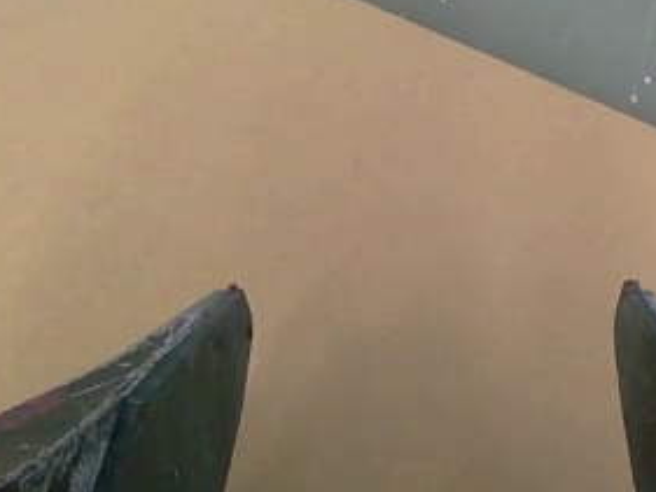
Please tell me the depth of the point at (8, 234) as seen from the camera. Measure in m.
0.191 meters, roughly.

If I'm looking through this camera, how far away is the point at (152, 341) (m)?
Depth: 0.123 meters.

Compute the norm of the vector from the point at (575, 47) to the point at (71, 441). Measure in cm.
Roughly 26.4 centimeters in a straight line.

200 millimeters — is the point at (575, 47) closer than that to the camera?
No

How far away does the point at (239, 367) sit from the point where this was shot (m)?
About 0.144 meters.

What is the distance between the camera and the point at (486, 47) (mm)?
It's about 322 millimeters away.

